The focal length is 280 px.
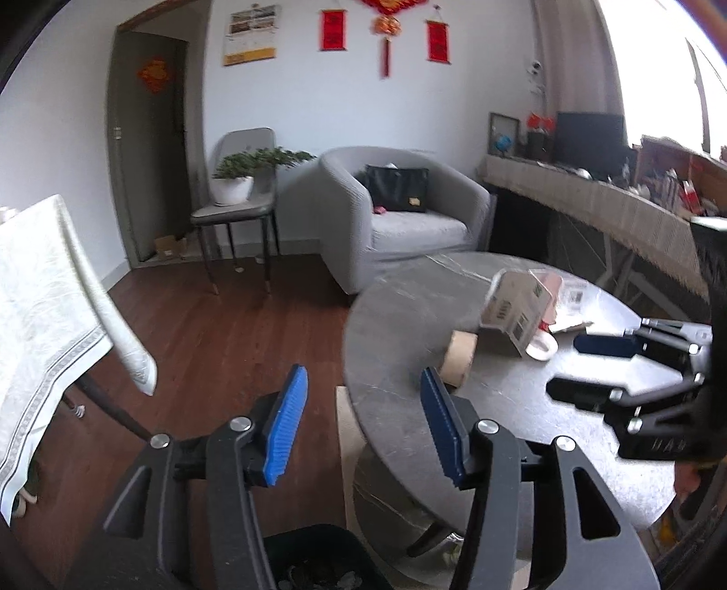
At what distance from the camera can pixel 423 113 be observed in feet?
4.39

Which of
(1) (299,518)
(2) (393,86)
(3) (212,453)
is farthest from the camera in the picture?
(2) (393,86)

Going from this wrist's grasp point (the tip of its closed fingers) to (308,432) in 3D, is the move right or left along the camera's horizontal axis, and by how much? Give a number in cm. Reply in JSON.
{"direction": "left", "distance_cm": 14.7}

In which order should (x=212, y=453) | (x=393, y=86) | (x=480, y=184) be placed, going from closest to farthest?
(x=212, y=453), (x=393, y=86), (x=480, y=184)

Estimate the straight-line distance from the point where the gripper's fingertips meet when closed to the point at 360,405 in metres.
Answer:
0.08

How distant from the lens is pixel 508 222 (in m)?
1.47

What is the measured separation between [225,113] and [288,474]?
176.0 centimetres

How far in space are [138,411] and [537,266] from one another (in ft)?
3.92

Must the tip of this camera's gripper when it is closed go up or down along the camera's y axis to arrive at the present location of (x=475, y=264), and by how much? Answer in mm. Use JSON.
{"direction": "up", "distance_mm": 94}

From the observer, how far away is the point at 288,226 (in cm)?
163.9

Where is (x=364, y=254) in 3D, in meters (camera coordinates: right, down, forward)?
(0.012, -0.171, 1.035)

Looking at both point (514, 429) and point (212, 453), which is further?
point (514, 429)

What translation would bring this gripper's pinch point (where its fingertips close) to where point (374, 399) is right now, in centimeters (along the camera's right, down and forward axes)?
(1.0, 4.1, 7.6)

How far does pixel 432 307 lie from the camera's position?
0.32 meters

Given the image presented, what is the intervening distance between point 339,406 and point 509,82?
205.5cm

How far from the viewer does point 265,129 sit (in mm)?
1285

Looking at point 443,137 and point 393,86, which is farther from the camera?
point 443,137

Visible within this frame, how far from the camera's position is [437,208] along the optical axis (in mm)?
1302

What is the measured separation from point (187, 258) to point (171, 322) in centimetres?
81.9

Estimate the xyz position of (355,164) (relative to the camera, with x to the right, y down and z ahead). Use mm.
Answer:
(-32, -679, 1283)

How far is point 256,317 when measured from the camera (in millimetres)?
1157

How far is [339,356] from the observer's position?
97.3cm

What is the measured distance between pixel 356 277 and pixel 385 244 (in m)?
0.17

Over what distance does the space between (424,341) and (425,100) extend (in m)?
1.62

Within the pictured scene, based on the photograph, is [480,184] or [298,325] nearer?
[298,325]

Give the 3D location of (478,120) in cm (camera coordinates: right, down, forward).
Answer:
(72.9, -112.1, 136.2)

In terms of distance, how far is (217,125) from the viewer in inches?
48.98
